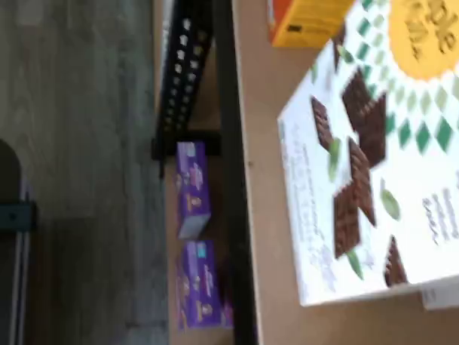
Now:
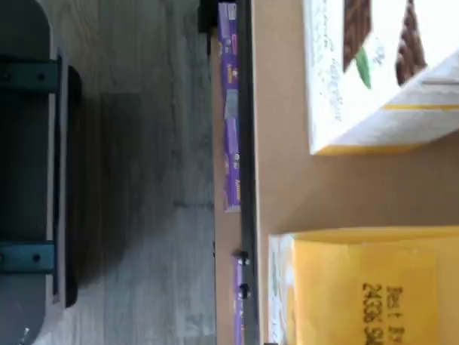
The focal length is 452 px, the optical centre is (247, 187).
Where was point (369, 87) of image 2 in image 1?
[362, 279]
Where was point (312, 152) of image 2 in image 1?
[303, 304]
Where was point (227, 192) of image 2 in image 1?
[187, 312]
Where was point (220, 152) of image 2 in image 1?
[176, 271]
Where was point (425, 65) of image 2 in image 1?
[407, 282]
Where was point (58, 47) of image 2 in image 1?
[28, 185]
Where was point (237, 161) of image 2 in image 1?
[197, 284]
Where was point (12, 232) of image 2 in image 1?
out of view
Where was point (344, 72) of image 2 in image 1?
[336, 259]
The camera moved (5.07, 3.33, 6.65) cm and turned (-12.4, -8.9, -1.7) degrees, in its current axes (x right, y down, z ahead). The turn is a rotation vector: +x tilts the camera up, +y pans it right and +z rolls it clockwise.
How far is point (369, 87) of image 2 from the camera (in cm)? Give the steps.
In image 1: (362, 279)
Lens distortion: small
Without the rotation = (362, 279) rotated by (12.4, 8.9, 1.7) degrees = (436, 186)
Parallax in y = 186 − 87 = 99 px
Pixels from centre = 186 − 187 = -1 px
Depth = (focal length × move down − pixels from centre × move ahead) / parallax = (452 × 3.33 − (-1) × 6.65) / 99 = (1505.16 − (-6.65)) / 99 = 1511.81 / 99 = 15.3 cm
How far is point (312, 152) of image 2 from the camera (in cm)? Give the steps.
In image 1: (303, 304)
Lens distortion: small
Without the rotation = (303, 304) rotated by (12.4, 8.9, 1.7) degrees = (371, 208)
Parallax in x = 371 − 312 = 59 px
Pixels from centre = 371 − 247 = 124 px
Depth = (focal length × move right − pixels from centre × move ahead) / parallax = (452 × 5.07 − 124 × 6.65) / 59 = (2291.64 − 824.6) / 59 = 1467.04 / 59 = 24.9 cm
